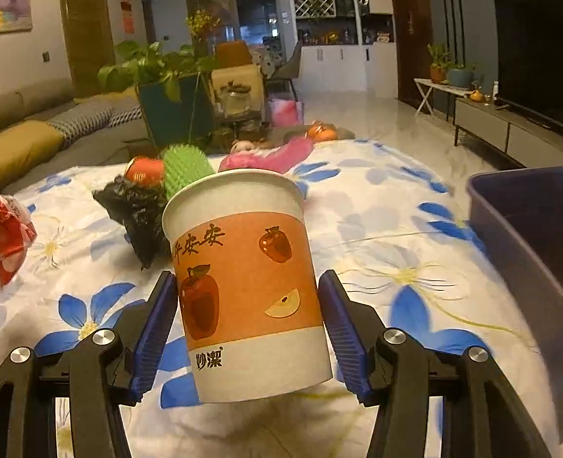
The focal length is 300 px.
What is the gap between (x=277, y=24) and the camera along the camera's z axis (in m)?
3.960

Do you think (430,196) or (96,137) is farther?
(96,137)

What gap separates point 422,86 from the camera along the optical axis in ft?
9.278

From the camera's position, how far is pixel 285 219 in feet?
0.358

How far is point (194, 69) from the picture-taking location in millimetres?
558

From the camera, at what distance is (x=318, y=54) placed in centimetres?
414.9

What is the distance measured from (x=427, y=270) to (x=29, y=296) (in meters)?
0.354

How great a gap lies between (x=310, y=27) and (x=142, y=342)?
503.1cm

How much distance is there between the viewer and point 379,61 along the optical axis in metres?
3.753

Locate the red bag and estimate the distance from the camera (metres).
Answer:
[8, 244], 0.137 metres

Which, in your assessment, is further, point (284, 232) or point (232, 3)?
point (232, 3)

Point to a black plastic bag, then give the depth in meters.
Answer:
[135, 212], 0.241 meters

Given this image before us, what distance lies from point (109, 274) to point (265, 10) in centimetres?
499.2

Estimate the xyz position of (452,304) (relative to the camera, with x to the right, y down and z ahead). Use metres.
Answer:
(0.115, 0.052, 0.174)

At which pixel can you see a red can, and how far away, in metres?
[144,167], 0.316 metres

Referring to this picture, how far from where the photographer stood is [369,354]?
0.074 metres

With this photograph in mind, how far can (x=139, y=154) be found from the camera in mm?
1501

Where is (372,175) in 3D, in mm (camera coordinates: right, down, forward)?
(104, -58, 328)

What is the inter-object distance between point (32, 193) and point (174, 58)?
396 millimetres

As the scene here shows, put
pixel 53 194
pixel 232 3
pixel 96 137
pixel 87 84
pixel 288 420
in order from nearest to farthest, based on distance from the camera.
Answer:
pixel 288 420
pixel 53 194
pixel 96 137
pixel 87 84
pixel 232 3
